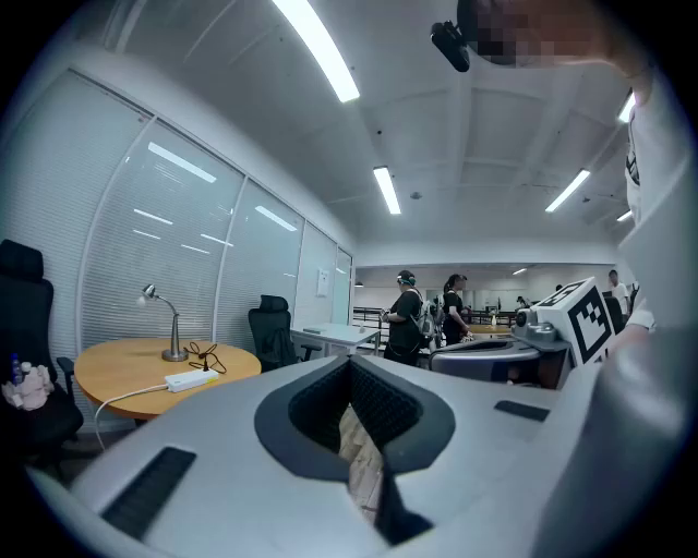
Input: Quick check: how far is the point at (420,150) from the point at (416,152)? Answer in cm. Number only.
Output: 8
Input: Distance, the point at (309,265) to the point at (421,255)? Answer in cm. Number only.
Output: 274
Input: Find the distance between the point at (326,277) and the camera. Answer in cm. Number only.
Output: 305
